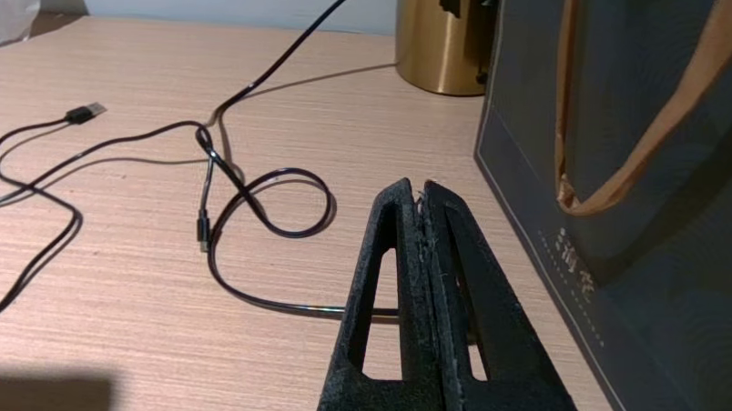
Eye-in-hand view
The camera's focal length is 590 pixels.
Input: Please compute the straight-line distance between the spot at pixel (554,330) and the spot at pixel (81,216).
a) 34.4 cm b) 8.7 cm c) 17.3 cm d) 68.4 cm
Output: a
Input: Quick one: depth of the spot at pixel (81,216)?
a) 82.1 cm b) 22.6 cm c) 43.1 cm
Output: c
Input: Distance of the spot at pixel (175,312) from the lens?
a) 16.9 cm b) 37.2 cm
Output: b
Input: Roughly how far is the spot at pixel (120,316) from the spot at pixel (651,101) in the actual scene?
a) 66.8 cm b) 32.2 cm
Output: b
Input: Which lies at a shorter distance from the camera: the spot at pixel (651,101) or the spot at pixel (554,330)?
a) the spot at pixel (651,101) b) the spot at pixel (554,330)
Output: a
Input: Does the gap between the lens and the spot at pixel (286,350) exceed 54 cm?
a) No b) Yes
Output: a
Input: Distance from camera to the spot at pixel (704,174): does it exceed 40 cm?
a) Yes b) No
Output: b
